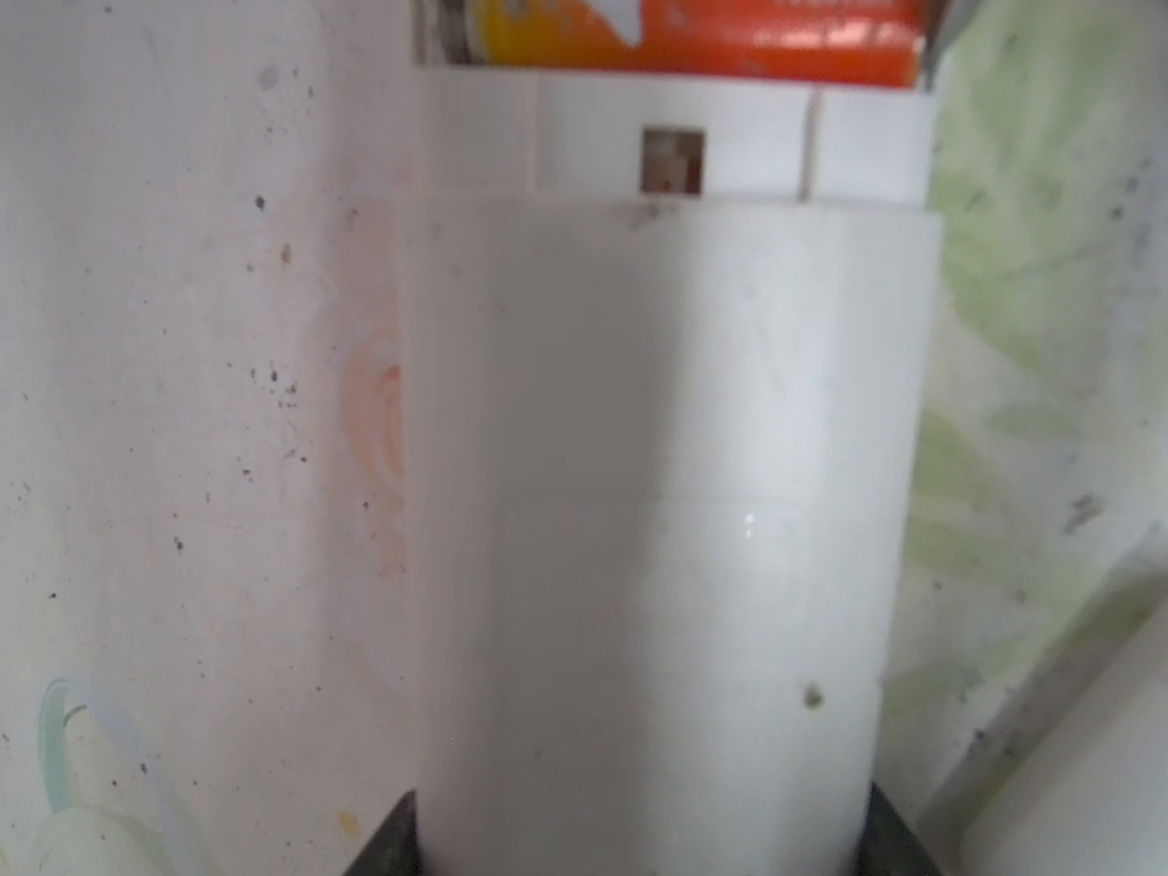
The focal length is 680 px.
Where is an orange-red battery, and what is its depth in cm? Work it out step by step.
Location: (551, 15)
Opposite edges: (465, 6), (923, 31)
Size in the image = sqrt((923 - 465)^2 + (31 - 6)^2) = 459 px
Real size: about 4.1 cm
Depth = focal length * real size / size in the image = 680 * 4.1 / 459 = 6.1 cm
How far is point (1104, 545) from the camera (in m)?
0.077
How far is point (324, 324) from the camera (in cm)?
12.3
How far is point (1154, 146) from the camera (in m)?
0.068
